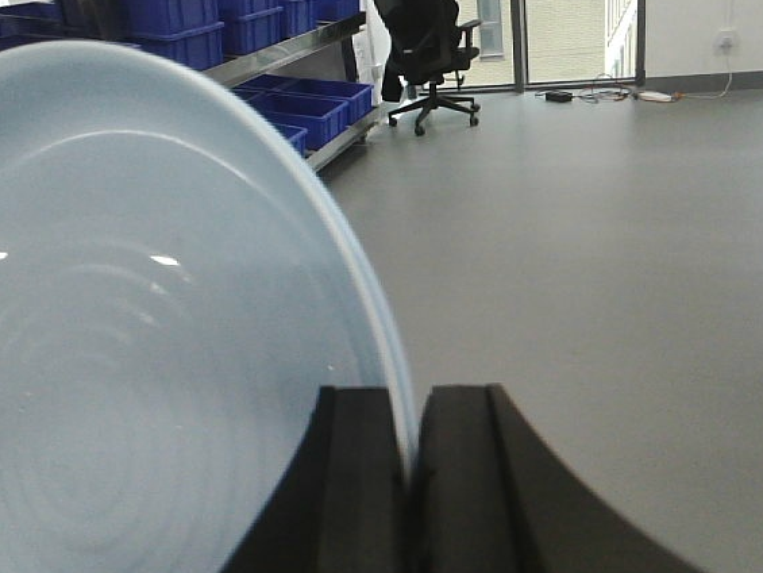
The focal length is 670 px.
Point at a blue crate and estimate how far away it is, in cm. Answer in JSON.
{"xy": [253, 31], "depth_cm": 262.4}
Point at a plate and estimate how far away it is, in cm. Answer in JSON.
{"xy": [174, 281], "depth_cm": 19.3}
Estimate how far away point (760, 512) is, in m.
1.267
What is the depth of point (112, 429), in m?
0.201
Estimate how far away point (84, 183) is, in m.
0.270
